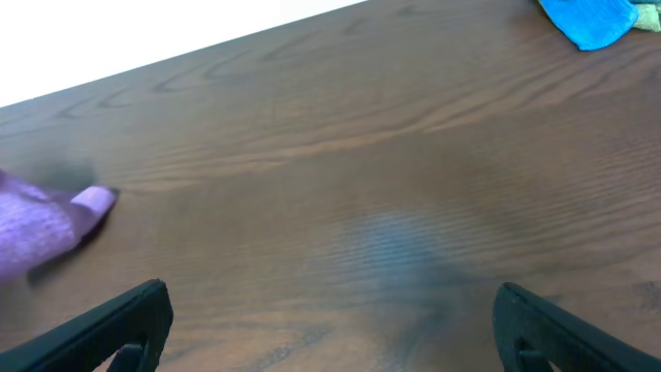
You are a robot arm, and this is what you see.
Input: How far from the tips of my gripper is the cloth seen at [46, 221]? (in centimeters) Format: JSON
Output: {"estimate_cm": 35.0}
